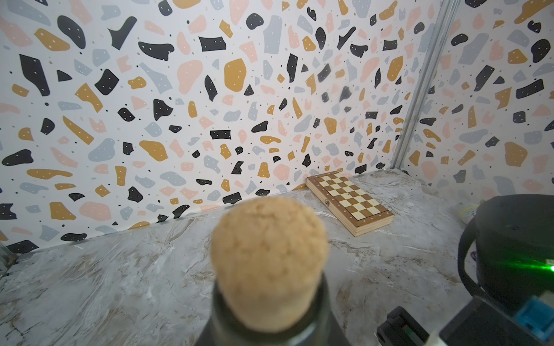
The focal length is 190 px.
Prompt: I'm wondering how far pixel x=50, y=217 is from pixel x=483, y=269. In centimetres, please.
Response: Approx. 73.7 centimetres

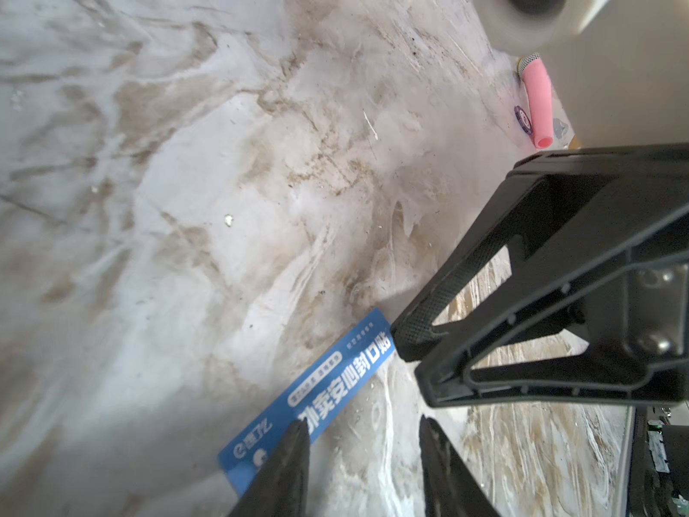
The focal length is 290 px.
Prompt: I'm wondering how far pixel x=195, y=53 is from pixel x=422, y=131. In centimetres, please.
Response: Approx. 14.7 centimetres

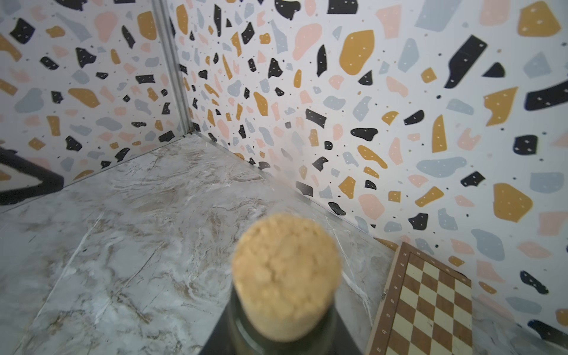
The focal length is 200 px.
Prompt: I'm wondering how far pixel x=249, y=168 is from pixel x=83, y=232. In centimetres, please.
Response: Approx. 39.5 centimetres

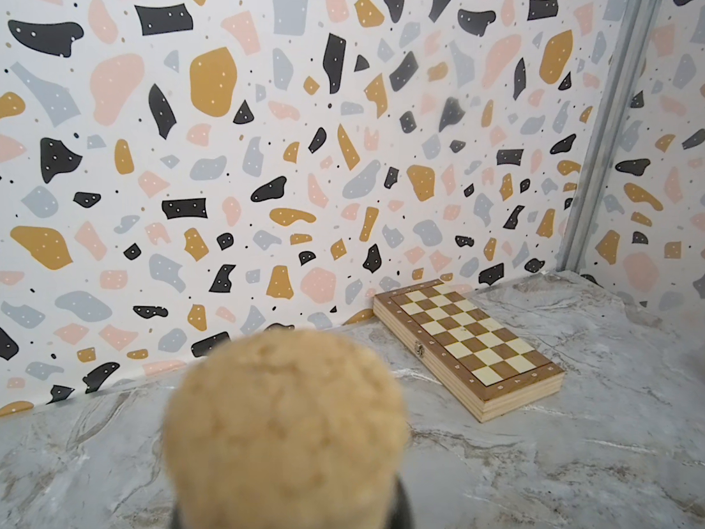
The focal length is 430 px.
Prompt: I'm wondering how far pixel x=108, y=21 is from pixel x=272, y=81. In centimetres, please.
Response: Approx. 17.6 centimetres

